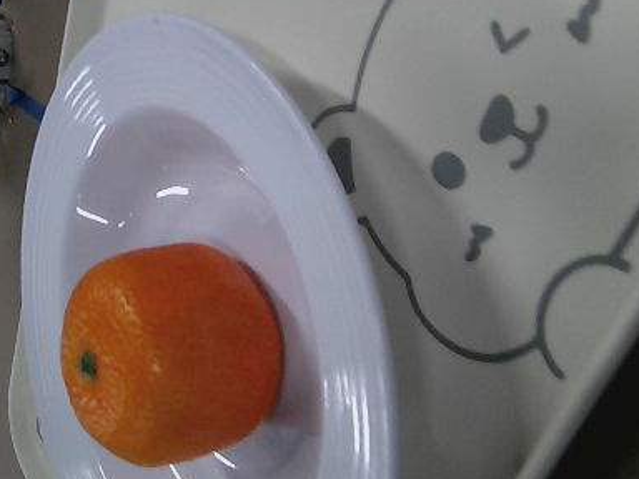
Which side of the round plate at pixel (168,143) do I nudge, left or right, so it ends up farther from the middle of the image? right
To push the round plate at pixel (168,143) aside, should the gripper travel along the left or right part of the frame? left
